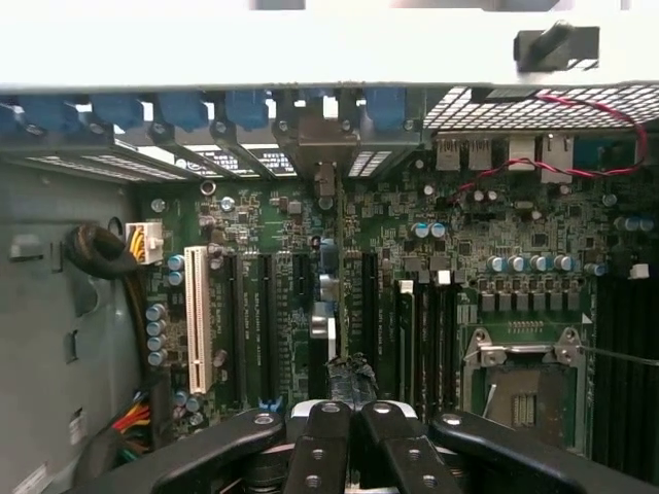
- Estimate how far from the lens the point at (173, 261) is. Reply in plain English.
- Depth: 23.7 cm.
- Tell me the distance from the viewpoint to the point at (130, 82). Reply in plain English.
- It's 9.2 cm away.
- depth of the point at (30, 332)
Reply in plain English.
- The point at (30, 332) sits about 16.2 cm away.
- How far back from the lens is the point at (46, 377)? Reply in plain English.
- It's about 17.1 cm away.
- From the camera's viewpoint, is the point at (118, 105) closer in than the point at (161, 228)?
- Yes
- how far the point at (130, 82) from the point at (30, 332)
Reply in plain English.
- It's about 12.5 cm.
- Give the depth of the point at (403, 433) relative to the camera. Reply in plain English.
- The point at (403, 433) sits about 9.7 cm away.
